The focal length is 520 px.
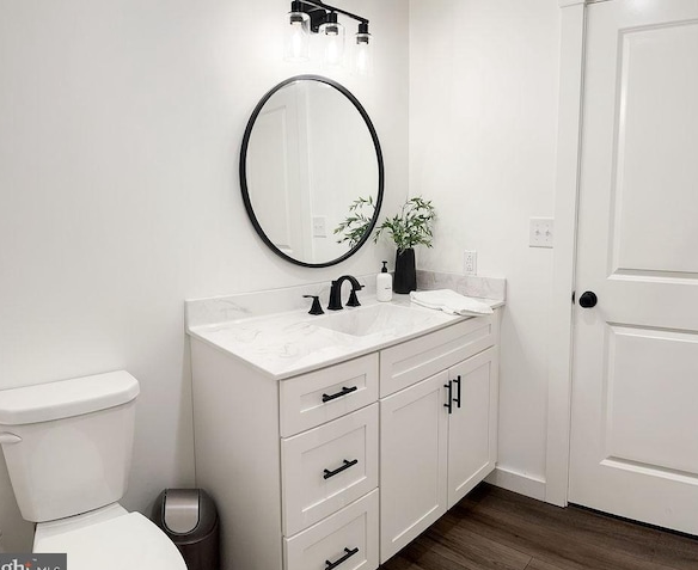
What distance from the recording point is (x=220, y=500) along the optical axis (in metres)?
1.78

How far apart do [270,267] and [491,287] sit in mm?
1027

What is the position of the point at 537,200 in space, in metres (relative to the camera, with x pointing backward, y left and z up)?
(-2.26, -0.82, 0.37)

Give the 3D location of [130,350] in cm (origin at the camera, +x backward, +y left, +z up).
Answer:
(-174, 73, -22)

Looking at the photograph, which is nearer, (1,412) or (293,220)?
(1,412)

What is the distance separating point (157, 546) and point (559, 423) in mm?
1703

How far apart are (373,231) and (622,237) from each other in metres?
1.08

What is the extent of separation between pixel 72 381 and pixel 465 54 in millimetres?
2101

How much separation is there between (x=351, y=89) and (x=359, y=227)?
0.63 m

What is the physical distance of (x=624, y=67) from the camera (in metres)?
2.01

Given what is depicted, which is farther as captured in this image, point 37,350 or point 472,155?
point 472,155

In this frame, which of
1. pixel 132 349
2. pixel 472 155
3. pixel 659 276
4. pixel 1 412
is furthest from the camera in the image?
pixel 472 155

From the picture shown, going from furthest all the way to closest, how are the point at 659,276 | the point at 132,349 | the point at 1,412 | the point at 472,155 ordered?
the point at 472,155 → the point at 659,276 → the point at 132,349 → the point at 1,412

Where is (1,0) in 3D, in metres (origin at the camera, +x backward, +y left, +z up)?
(-1.41, 0.95, 0.78)

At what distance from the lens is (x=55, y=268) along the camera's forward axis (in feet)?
5.14

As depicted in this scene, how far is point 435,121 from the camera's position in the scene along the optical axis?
255cm

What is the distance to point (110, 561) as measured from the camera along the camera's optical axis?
4.18 ft

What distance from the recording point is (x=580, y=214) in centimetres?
216

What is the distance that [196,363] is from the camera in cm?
185

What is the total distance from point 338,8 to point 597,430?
6.94ft

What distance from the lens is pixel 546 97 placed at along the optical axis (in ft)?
7.19

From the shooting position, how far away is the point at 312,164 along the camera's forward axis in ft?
7.21
